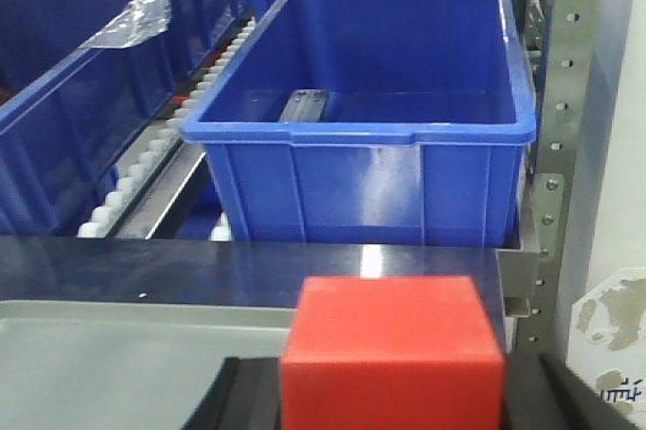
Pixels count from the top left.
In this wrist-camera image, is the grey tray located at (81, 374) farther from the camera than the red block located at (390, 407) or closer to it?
farther
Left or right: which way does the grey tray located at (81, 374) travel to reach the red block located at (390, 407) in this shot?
right
